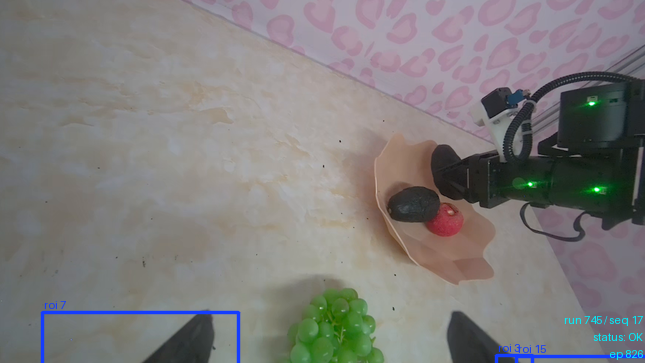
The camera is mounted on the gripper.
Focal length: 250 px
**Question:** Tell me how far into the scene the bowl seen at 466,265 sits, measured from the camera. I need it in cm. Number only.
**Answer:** 38.8

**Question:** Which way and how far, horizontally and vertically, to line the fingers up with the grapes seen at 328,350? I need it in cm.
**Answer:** right by 0.0, down by 12.6

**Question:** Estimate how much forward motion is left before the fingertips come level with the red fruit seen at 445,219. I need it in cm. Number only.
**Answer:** 27.7

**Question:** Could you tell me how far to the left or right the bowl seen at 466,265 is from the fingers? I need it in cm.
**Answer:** right by 21.6

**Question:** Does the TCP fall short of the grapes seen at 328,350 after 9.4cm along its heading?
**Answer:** No

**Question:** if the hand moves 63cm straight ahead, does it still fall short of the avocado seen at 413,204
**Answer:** No

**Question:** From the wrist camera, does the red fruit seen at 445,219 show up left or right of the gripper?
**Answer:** right

